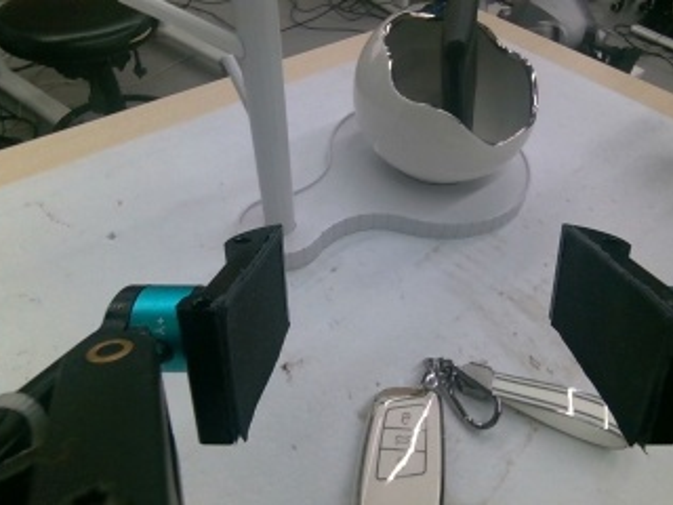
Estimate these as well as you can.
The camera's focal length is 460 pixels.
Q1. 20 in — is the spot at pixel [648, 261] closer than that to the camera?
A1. Yes.

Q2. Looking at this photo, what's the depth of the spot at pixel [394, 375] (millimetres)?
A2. I'd say 254 mm.

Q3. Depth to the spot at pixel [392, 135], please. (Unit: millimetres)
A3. The spot at pixel [392, 135] sits about 302 mm away.

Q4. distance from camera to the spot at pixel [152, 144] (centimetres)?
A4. Around 38.7 cm.

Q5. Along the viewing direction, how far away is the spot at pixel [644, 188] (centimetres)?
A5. Depth: 37.8 cm.

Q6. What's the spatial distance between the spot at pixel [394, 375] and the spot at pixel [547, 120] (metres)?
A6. Roughly 0.333 m.

